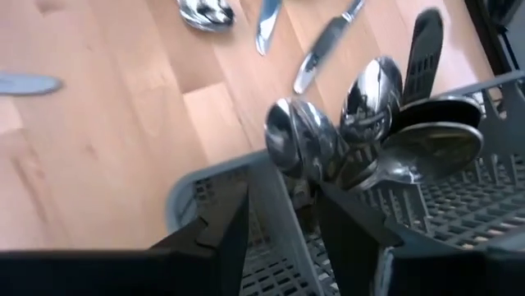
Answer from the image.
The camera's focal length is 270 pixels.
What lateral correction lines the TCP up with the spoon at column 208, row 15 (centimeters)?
Just about 6.2 centimeters left.
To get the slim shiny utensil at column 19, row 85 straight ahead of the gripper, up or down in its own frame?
It's up.
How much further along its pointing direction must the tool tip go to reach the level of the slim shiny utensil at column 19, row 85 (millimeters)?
Still 147 millimeters.
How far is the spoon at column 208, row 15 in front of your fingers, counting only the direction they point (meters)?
It's 0.189 meters.
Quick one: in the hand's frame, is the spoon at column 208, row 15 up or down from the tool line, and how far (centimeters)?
The gripper should go 8.4 centimeters up.
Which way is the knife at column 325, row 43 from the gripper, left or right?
Hmm, right.
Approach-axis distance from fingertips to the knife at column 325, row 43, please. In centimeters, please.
Roughly 22.4 centimeters.
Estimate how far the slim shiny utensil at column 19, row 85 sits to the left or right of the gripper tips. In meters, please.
Just about 0.230 meters left.
